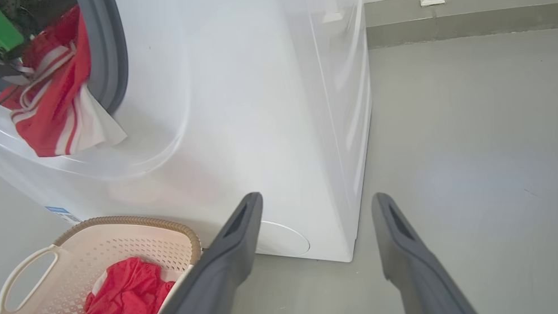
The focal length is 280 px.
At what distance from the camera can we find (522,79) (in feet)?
1.738

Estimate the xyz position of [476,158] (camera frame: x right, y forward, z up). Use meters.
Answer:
(0.341, 0.446, -0.003)

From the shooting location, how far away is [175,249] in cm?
43.3

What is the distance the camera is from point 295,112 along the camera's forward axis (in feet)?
0.653

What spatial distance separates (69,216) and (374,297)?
54.1 centimetres

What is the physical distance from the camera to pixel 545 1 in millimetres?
591

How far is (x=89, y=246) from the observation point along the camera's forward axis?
468 mm

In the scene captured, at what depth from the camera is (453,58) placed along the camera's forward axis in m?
0.647

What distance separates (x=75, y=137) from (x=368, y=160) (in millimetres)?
438

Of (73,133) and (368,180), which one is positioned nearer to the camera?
(73,133)

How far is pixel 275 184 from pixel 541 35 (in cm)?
79.2

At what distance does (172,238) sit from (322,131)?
296mm

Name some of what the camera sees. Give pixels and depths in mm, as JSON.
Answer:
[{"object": "washing machine", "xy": [241, 94], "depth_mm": 203}]

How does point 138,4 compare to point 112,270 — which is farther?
point 112,270

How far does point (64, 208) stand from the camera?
504mm

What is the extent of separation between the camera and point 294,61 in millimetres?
172

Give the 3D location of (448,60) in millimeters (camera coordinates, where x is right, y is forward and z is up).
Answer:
(420, 647, 240)

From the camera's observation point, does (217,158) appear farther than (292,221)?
No
